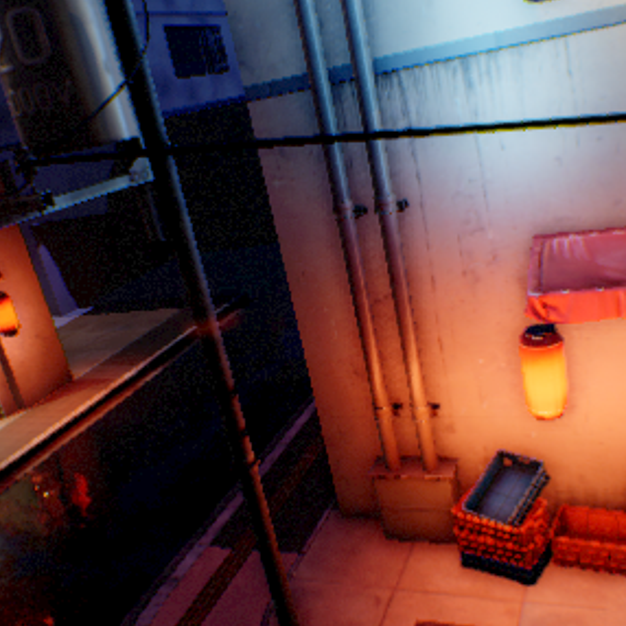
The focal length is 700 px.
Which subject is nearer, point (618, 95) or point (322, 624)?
point (618, 95)

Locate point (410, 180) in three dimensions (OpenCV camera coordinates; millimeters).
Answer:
(1086, -1436, 7731)

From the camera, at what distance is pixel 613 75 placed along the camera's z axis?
662 cm

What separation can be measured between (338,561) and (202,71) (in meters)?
22.1

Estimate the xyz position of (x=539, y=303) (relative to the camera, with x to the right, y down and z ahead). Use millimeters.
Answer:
(2190, -80, 6674)

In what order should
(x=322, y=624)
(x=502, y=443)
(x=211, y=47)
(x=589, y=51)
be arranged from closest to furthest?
(x=589, y=51) < (x=322, y=624) < (x=502, y=443) < (x=211, y=47)

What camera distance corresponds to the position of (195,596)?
8.82 m

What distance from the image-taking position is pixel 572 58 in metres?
6.70

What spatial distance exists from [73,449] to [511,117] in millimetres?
11108

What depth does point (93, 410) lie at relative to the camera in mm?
16010

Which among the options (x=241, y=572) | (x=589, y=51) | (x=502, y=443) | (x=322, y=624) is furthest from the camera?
(x=241, y=572)

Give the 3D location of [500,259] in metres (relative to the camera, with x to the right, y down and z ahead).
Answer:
(2.07, -0.57, 7.65)

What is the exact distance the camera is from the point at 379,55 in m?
7.39

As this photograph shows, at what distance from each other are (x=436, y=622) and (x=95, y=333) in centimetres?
1642

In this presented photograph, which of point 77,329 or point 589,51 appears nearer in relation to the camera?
point 589,51

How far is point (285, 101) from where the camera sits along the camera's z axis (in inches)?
313

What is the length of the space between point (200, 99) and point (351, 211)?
744 inches

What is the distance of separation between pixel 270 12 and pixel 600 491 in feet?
21.8

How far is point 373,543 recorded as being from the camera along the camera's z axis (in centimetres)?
906

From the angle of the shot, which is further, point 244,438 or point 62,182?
point 62,182

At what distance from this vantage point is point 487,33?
22.7ft

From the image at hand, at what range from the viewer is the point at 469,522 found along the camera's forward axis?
26.2 ft

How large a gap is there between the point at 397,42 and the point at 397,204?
1644 millimetres
